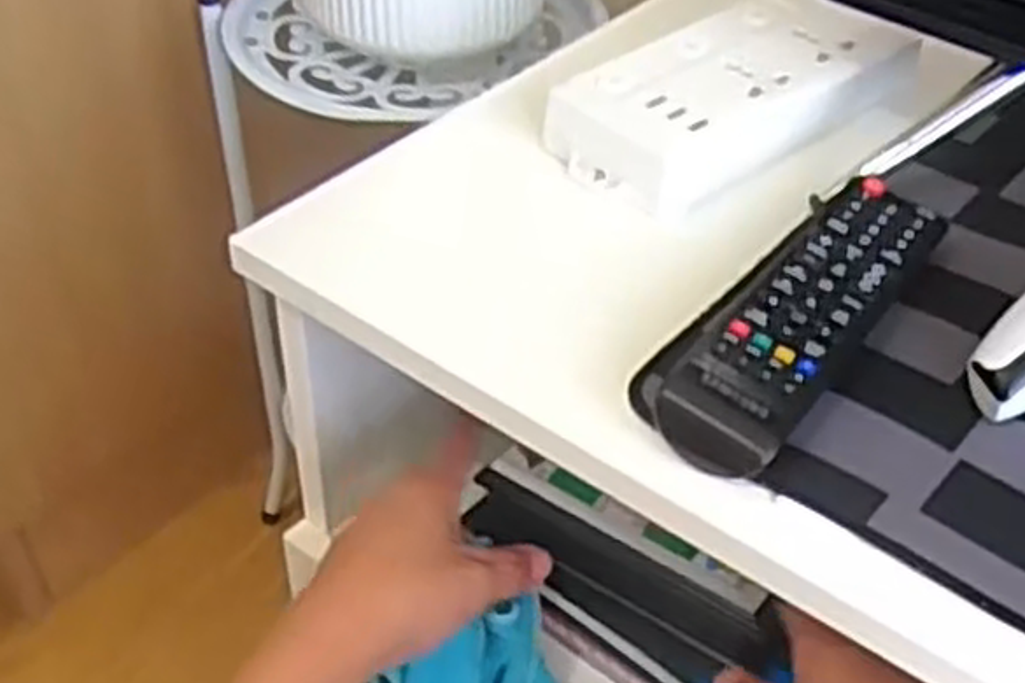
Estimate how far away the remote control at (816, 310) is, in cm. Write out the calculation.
Edges: (891, 192), (685, 461)
Physical size across the view: about 12.4 cm
Size in pixels = sqrt((891 - 685)^2 + (461 - 192)^2) = 339 px
Focal length: about 1240 px
Depth = focal length * physical size / size in pixels = 1240 * 12.4 / 339 = 45.4 cm
